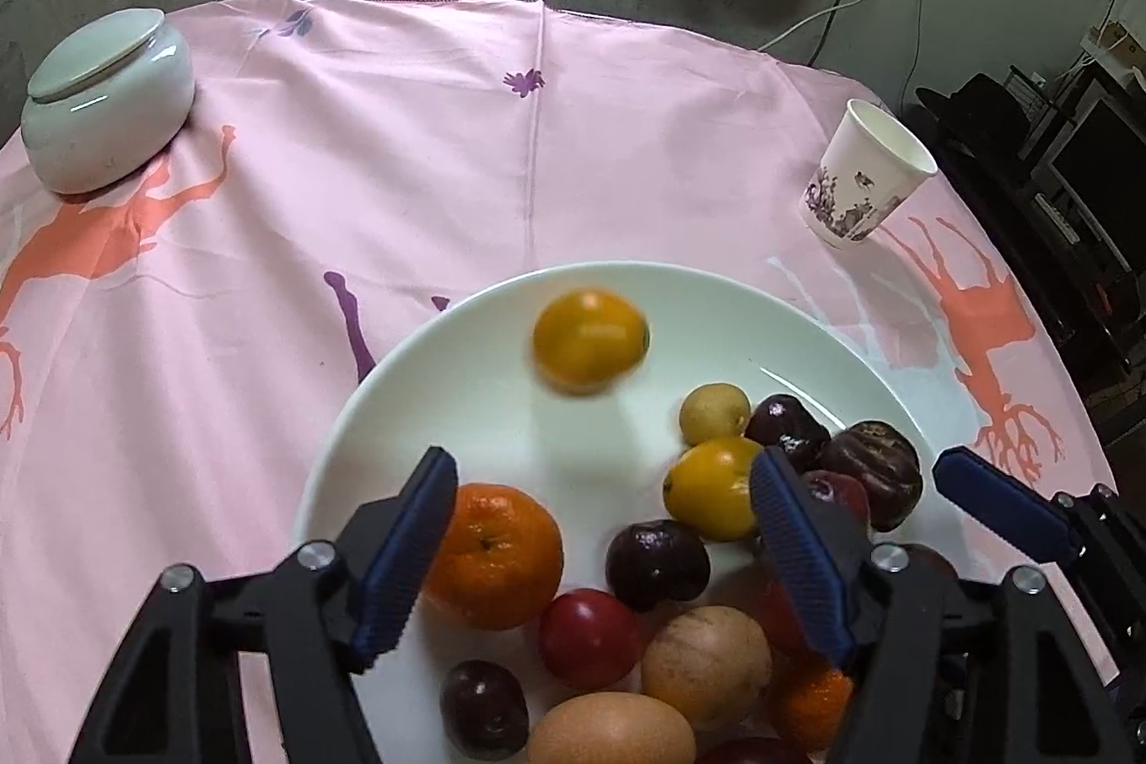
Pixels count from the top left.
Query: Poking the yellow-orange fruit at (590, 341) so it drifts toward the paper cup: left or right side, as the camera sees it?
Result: Left
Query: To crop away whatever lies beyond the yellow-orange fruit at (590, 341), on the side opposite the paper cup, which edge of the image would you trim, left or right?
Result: Left
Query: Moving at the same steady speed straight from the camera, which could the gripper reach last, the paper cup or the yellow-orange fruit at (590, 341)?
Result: The paper cup
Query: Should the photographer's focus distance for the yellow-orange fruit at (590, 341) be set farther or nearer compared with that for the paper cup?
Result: Nearer
